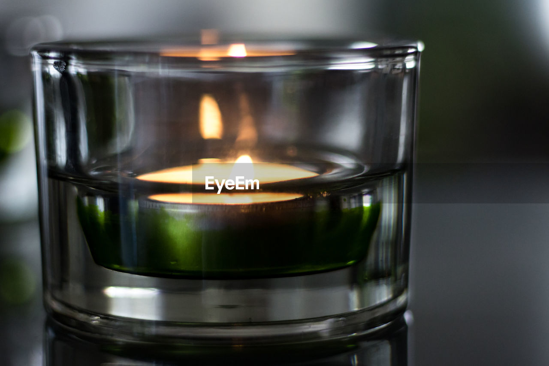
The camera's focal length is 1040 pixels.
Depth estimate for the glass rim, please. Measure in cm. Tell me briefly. 18.7 cm.
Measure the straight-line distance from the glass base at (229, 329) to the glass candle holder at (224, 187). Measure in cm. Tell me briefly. Best guess: 2.5 cm.
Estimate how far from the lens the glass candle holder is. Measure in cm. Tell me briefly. Depth: 18.8 cm.
